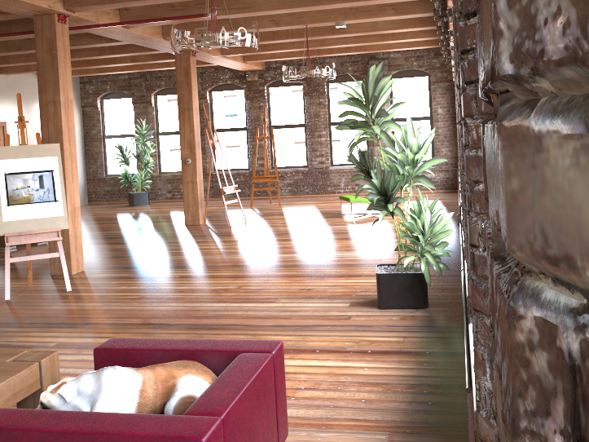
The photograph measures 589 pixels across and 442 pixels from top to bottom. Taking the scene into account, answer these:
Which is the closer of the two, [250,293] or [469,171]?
[469,171]

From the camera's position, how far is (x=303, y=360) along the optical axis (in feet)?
16.3

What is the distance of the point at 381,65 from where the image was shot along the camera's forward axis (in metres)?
6.00

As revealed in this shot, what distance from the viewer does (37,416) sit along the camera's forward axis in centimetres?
257

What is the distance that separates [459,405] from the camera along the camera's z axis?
160 inches

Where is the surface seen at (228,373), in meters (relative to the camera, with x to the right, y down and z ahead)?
(-0.26, 0.60, 2.91)

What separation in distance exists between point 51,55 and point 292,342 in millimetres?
4905

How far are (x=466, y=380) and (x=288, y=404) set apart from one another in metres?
1.17

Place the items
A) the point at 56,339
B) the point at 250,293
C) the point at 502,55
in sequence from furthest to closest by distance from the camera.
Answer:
the point at 250,293, the point at 56,339, the point at 502,55

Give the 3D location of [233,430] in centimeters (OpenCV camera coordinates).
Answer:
(-22, 73, 260)

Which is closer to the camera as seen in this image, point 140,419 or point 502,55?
point 502,55

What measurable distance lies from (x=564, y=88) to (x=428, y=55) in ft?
54.6

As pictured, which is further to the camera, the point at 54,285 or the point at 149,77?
the point at 149,77

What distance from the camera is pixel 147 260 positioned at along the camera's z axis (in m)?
9.34

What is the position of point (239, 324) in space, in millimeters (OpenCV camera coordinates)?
(-447, 837, 5984)

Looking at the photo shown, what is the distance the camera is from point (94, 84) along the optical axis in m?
18.1

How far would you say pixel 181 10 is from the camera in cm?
936

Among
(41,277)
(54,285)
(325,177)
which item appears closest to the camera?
(54,285)

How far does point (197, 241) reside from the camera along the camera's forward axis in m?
10.8

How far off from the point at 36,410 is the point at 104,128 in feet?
54.3

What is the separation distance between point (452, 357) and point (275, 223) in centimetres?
782

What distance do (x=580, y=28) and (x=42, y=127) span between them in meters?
8.78

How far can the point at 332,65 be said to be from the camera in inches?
411
